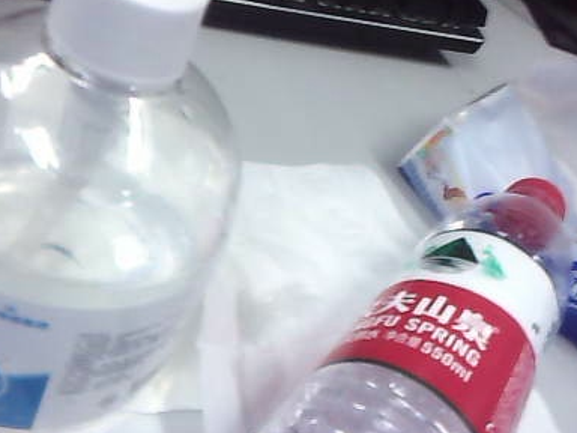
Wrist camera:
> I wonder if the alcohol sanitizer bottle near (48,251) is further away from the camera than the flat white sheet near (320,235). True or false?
false
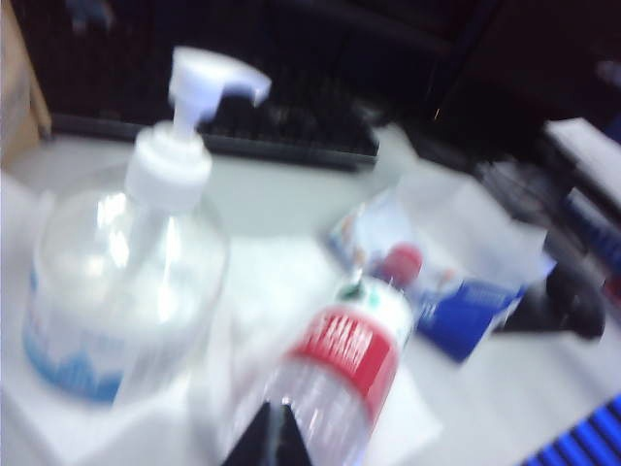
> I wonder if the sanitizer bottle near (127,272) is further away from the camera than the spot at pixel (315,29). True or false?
false
